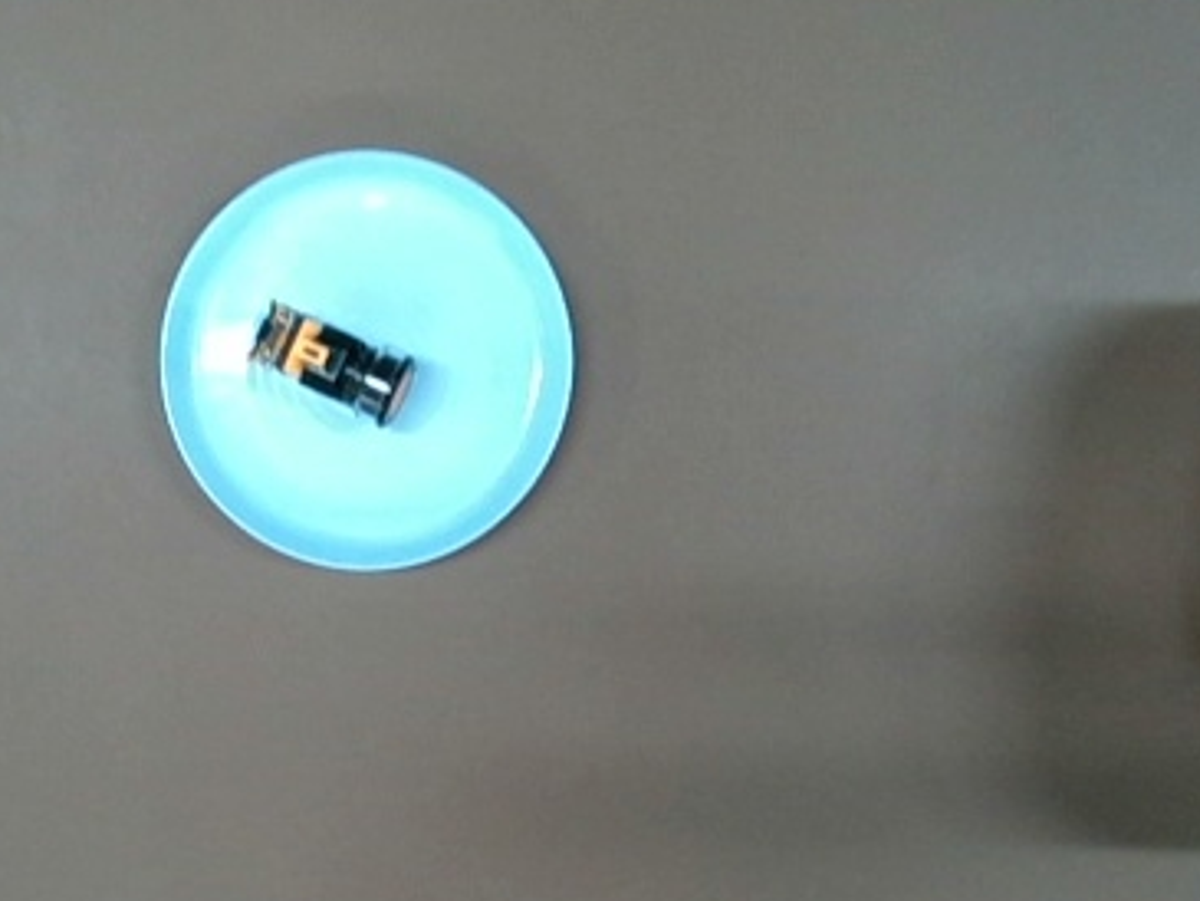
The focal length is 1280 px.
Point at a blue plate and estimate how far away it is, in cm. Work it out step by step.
Pixel: (386, 244)
Opposite edges: (366, 152), (366, 570)
Apparent span = 570 - 152 = 418 px
Real span ≈ 18.7 cm
Distance = focal length * real span / apparent span = 1280 * 18.7 / 418 = 57.3 cm
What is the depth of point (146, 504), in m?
0.600
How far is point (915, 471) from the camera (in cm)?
59.1
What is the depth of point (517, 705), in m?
0.607
